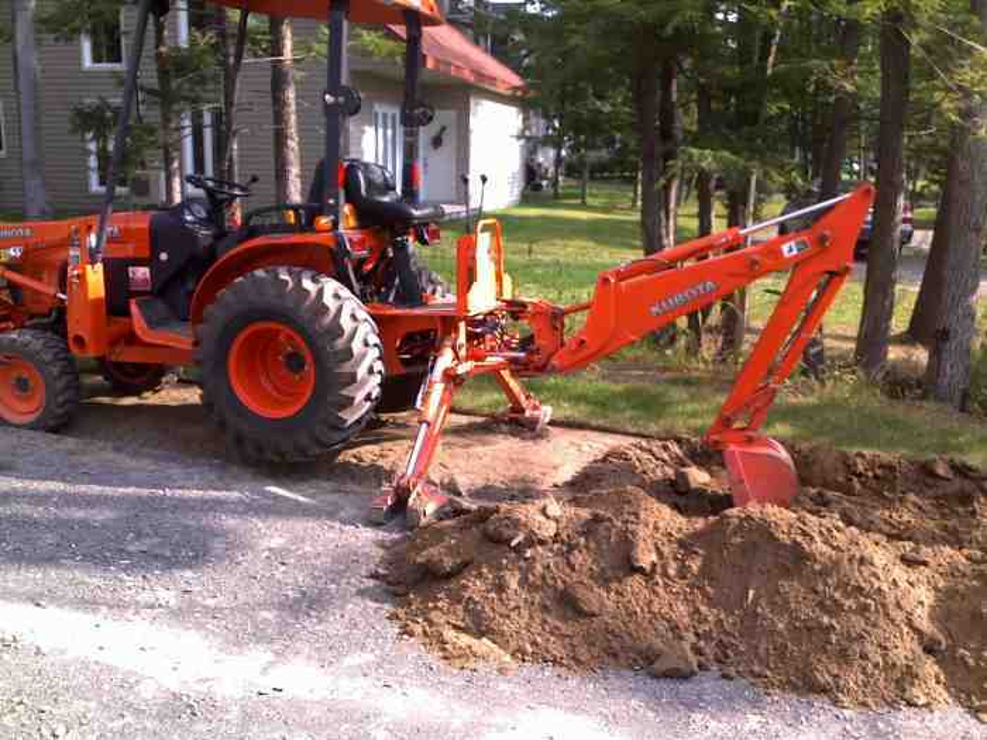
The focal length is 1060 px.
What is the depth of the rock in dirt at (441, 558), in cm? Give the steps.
Opposite edges: (416, 559), (473, 559)
Real span: about 26.4 cm
Span in the image = 473 - 416 = 57 px
Distance = focal length * real span / span in the image = 1060 * 26.4 / 57 = 490.9 cm
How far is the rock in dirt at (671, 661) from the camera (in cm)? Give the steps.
Opposite edges: (650, 666), (697, 666)
Real span: about 19.0 cm
Span in the image = 697 - 650 = 47 px
Distance = focal length * real span / span in the image = 1060 * 19.0 / 47 = 428.5 cm
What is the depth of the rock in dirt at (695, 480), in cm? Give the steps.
Opposite edges: (674, 478), (712, 478)
Real span: about 21.7 cm
Span in the image = 712 - 674 = 38 px
Distance = focal length * real span / span in the image = 1060 * 21.7 / 38 = 605.3 cm
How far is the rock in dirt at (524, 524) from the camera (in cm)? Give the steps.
Opposite edges: (482, 528), (557, 525)
Real span: about 35.0 cm
Span in the image = sqrt((557 - 482)^2 + (528 - 525)^2) = 75 px
Distance = focal length * real span / span in the image = 1060 * 35.0 / 75 = 494.7 cm
